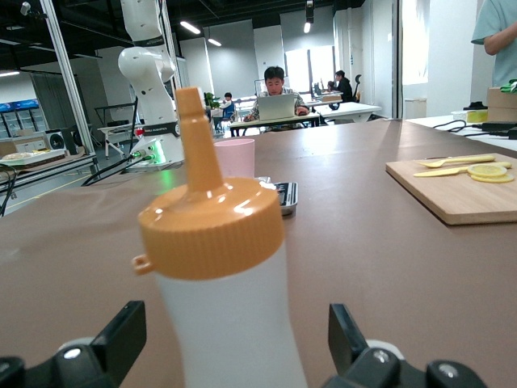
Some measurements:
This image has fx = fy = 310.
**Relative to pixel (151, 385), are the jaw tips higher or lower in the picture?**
higher

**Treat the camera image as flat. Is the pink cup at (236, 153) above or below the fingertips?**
above

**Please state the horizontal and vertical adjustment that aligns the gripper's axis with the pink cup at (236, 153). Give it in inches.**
1.1 to the left, 3.5 up

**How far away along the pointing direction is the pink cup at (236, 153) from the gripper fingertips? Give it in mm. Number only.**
382

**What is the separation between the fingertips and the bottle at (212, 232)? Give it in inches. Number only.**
3.3

